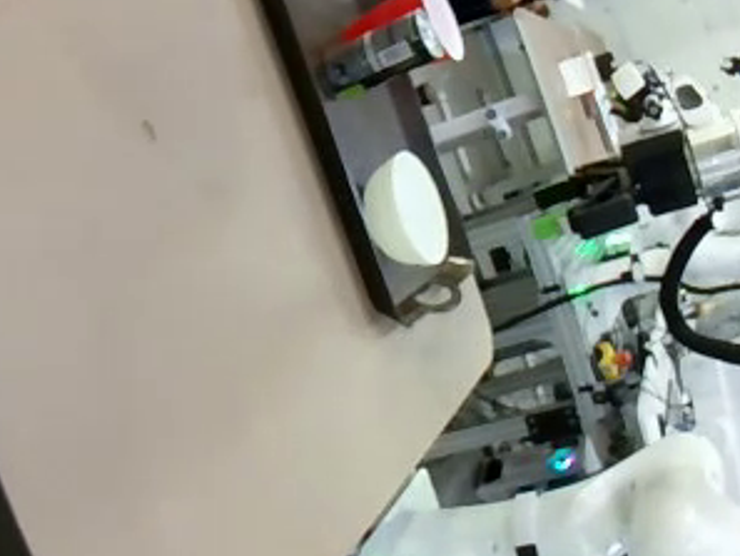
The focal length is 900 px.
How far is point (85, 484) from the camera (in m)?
0.494
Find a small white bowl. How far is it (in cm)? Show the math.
Location: (402, 208)
Endpoints: (387, 161), (421, 265)
Size in the image = √((421 − 387)² + (265 − 161)²) = 109 px
True size ≈ 11.3 cm
Depth = focal length × true size / size in the image = 900 × 11.3 / 109 = 93.3 cm
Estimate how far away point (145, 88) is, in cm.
63.6
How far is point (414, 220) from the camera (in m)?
0.905
